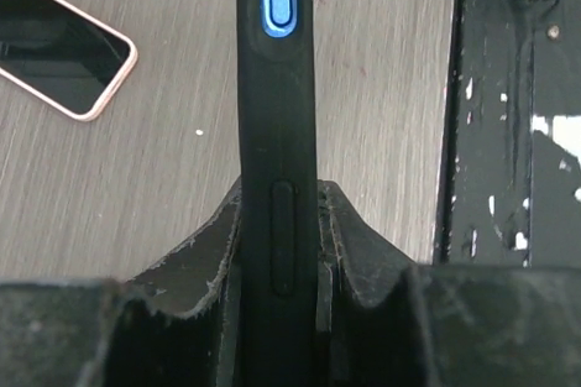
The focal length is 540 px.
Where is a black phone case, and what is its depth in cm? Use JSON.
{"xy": [276, 46], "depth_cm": 8.1}
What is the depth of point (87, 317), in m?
0.033
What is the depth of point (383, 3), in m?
0.456
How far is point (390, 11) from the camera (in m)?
0.453
